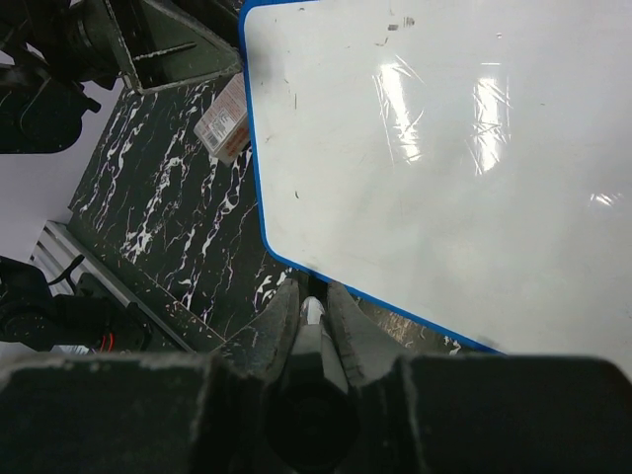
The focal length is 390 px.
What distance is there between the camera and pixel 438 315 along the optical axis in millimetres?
265

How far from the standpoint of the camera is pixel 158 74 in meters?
0.279

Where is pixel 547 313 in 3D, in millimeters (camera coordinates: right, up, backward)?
(128, -41, -215)

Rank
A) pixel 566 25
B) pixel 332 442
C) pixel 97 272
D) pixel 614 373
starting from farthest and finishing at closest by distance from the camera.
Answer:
pixel 97 272
pixel 566 25
pixel 332 442
pixel 614 373

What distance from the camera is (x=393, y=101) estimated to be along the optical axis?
0.224 meters

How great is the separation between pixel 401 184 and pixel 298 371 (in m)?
0.193

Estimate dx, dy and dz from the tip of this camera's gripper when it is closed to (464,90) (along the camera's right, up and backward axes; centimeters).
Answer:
(7.6, 9.6, -4.7)

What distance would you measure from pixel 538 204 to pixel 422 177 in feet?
0.214

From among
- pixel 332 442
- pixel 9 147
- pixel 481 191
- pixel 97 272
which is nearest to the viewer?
pixel 332 442

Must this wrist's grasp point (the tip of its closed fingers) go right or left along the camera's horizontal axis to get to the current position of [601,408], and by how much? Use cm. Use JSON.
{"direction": "right", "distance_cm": 2.5}

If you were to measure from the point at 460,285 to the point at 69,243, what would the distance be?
644mm

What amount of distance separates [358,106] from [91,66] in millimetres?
234

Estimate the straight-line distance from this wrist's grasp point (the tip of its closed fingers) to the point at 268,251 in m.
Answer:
0.224

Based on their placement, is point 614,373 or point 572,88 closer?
point 614,373

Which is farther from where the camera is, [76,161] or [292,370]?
[76,161]

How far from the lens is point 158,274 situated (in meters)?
0.494

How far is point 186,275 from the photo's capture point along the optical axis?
46.4cm

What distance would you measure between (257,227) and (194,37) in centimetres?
20.5

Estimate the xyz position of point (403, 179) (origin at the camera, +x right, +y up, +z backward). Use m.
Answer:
(0.052, 0.039, -0.242)

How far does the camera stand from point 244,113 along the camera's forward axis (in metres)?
0.435

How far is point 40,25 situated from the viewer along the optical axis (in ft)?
0.954

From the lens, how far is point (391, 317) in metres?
0.317

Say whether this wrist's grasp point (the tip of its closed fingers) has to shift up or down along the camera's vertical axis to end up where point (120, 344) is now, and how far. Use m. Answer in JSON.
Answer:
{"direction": "down", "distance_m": 0.110}

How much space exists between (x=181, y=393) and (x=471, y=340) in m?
0.254

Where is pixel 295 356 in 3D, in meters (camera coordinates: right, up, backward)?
(-0.005, -0.023, -0.078)

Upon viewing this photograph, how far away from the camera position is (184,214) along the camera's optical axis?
494mm

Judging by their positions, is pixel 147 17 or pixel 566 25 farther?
pixel 147 17
